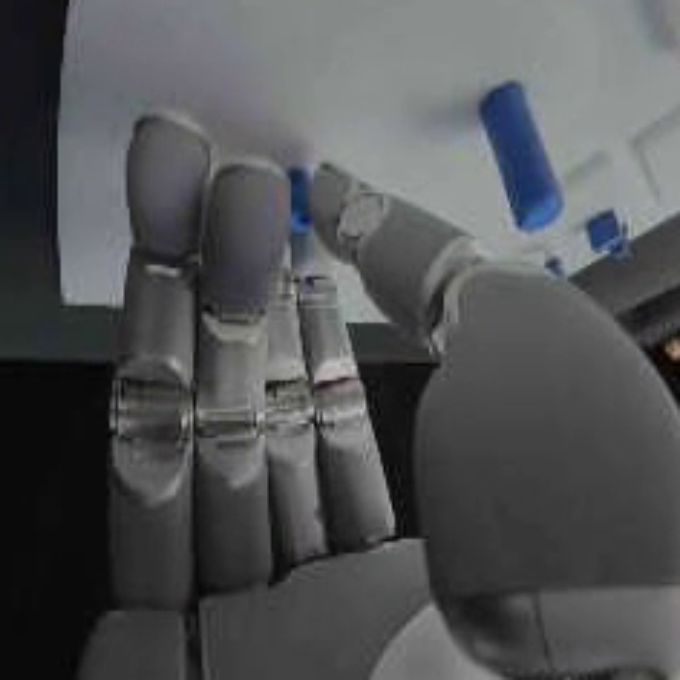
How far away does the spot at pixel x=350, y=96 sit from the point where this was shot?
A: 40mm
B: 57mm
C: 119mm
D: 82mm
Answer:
C
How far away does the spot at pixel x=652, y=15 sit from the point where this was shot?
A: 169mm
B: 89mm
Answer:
B
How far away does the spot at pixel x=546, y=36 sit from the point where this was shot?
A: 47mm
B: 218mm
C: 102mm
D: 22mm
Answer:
C
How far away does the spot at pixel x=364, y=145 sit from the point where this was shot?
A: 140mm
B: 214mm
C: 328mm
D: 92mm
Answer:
A
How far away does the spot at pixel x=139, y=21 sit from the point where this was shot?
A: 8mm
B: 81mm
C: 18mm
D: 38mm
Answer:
B
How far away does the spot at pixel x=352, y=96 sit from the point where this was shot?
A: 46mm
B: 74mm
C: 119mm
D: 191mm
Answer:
C
